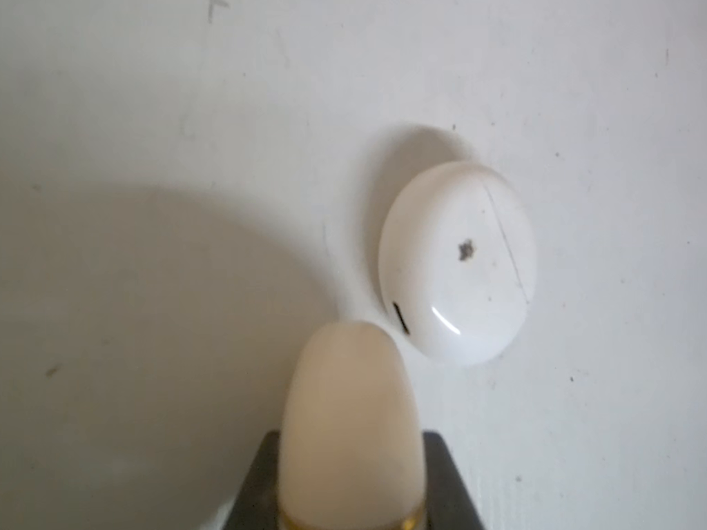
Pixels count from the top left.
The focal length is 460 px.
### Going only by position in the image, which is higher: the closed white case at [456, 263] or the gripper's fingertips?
In the image, the closed white case at [456, 263] appears higher than the gripper's fingertips.

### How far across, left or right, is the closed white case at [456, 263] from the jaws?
To line the gripper up with the closed white case, it needs to move 25 mm to the right.

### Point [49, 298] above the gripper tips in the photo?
Yes.

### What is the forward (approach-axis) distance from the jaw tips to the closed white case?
Ignoring sideways offset, the closed white case is ahead of the fingertips along the gripper's pointing direction by 29 mm.

